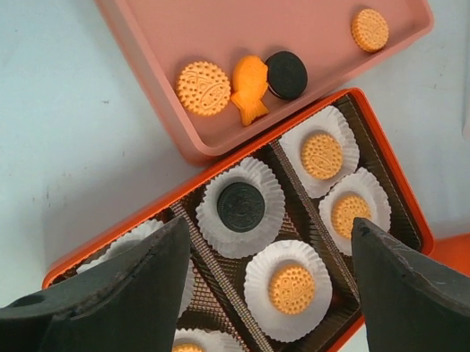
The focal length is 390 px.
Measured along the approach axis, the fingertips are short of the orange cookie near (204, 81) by 7.8 inches.
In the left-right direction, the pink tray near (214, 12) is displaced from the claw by 2.1 inches left.
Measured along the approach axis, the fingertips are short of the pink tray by 10.6 inches.
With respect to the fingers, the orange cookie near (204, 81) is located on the left.
